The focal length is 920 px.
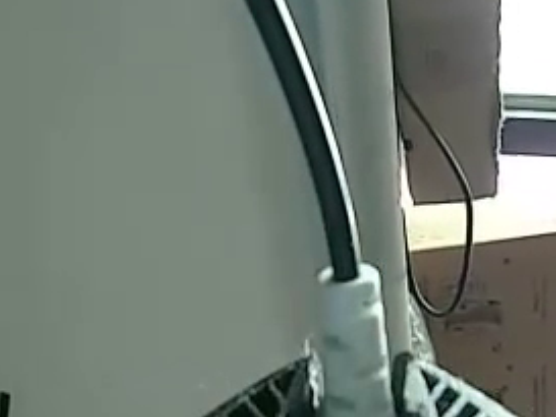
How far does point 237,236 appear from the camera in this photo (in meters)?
0.47

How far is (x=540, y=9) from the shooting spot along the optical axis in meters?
0.93

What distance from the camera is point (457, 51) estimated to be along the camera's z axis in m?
0.42

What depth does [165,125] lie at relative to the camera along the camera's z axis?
43.6cm

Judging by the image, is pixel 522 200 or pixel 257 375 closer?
pixel 257 375

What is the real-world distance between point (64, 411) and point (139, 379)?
4.7cm

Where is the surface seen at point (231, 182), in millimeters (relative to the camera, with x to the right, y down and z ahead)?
(-22, -13, 454)

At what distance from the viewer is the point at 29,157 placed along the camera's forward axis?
1.447 feet

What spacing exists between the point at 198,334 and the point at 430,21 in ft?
0.69

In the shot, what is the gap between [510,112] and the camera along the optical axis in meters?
0.95

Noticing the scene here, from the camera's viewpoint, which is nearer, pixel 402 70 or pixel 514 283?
pixel 402 70

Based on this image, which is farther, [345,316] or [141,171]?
[141,171]

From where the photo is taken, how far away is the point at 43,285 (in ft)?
1.57

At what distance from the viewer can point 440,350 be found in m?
0.59

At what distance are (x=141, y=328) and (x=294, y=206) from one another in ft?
0.36

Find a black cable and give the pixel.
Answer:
[269,33]

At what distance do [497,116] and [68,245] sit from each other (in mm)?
223

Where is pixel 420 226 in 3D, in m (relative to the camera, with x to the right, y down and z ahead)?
(0.088, 0.011, 0.564)
